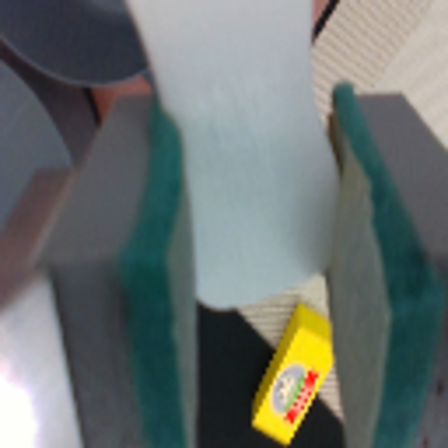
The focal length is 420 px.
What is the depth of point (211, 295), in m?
0.08
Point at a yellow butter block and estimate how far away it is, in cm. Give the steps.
Position in the image: (302, 362)
Opposite edges: (270, 362), (320, 387)
Size in the image = √((320 - 270)² + (387 - 362)²) = 56 px
Physical size ≈ 4.6 cm
Depth = focal length × physical size / size in the image = 420 × 4.6 / 56 = 34.5 cm
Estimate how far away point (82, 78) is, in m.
0.22
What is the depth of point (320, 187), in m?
0.07
